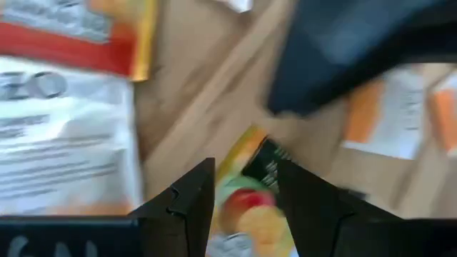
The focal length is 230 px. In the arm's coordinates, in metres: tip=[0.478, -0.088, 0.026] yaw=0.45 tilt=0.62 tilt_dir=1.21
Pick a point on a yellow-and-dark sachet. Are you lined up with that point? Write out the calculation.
Yellow-and-dark sachet: at (251, 196)
Spot straight below the gripper: (239, 168)
Error right in the image ~ 0.006 m
Error up in the image ~ -0.014 m
Image right, in the arm's axes = (cos(yaw), sin(yaw)) = (cos(0.45), sin(0.45)) = (0.900, 0.435)
Image up, in the arm's axes = (-sin(yaw), cos(yaw)) = (-0.435, 0.900)
Move = error right * image right + error up * image up = 0.006 * (0.900, 0.435) + (-0.014) * (-0.435, 0.900) = (0.011, -0.010) m
Goal = tip + move = (0.478, -0.088) + (0.011, -0.010) = (0.489, -0.098) m
Length of the move = sqrt(0.011**2 + (-0.010)**2) = 0.015 m
Lined up (within 0.02 m)? 0.015 < 0.02, so yes
